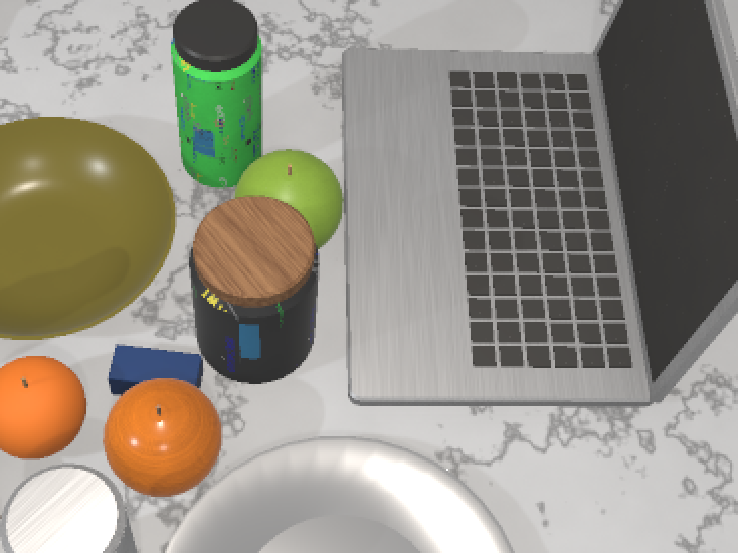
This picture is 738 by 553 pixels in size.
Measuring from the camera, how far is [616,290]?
0.898m

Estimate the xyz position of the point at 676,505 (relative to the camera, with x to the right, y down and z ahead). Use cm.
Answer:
(20.3, 15.1, 83.0)

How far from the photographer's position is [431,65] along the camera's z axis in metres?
0.998

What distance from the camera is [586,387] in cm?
85.8

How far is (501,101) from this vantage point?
982 millimetres

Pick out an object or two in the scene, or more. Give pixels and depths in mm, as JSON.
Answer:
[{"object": "block", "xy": [151, 366], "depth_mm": 830}, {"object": "jar", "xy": [254, 288], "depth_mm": 758}]

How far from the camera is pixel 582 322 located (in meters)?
0.883

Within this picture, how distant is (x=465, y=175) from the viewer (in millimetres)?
942

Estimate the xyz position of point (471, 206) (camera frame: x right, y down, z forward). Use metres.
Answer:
(0.076, -0.052, 0.928)

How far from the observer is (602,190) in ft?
3.100

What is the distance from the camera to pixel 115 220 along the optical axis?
35.83 inches
